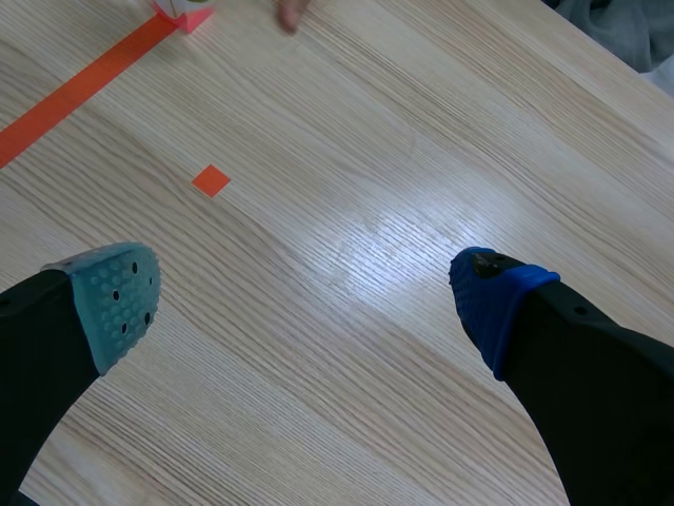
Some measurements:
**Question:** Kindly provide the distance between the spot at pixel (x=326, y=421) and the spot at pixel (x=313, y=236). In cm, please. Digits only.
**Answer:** 12.9

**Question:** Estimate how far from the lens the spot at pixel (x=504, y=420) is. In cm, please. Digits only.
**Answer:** 30.3

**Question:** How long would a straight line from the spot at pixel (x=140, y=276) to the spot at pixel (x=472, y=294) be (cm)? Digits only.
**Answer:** 8.8

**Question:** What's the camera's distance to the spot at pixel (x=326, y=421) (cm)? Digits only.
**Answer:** 27.3

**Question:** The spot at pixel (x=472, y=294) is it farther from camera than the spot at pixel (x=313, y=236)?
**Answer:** No

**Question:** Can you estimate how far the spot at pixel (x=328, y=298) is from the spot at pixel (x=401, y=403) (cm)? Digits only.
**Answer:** 9.0

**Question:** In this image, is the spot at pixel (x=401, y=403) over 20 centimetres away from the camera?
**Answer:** Yes

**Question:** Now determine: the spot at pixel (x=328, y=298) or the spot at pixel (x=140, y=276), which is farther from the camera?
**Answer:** spot at pixel (x=328, y=298)

